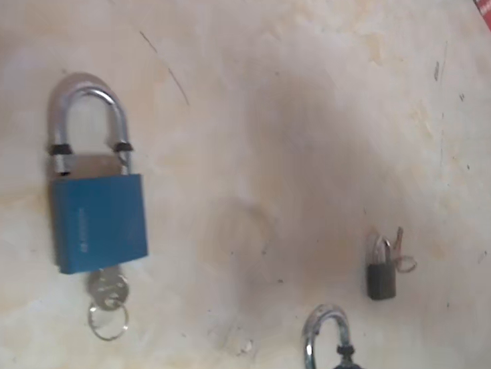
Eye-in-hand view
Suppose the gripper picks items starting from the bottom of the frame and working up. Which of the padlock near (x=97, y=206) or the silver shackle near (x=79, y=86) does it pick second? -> the silver shackle
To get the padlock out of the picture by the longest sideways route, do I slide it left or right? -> right
